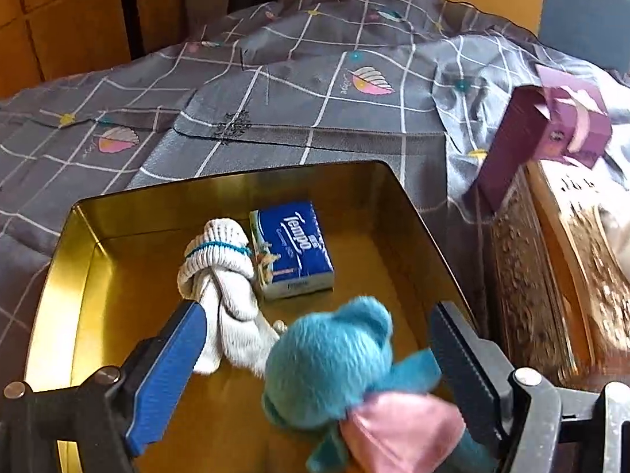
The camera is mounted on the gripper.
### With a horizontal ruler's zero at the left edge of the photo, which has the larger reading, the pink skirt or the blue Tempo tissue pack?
The pink skirt

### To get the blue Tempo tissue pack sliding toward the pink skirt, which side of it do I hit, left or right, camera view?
Left

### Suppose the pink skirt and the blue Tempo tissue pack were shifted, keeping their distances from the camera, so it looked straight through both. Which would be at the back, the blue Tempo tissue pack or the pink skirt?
The blue Tempo tissue pack

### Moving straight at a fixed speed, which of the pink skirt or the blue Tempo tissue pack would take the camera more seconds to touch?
The blue Tempo tissue pack

